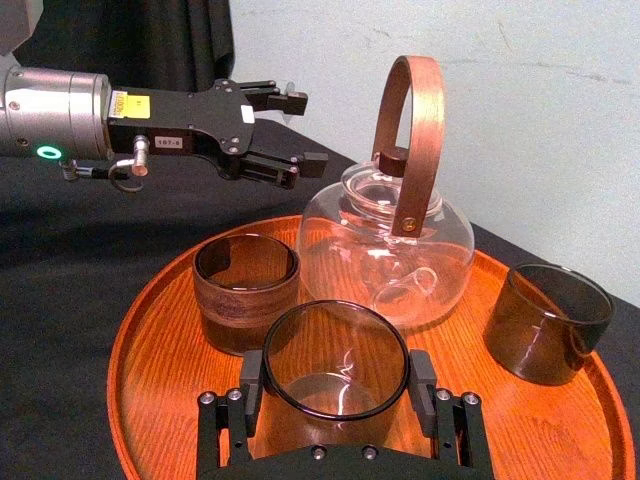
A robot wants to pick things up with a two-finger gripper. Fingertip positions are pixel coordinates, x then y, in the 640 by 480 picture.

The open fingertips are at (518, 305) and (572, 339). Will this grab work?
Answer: No

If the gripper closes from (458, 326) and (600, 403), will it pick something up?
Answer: No

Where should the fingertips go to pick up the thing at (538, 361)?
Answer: [[482, 294], [612, 353]]

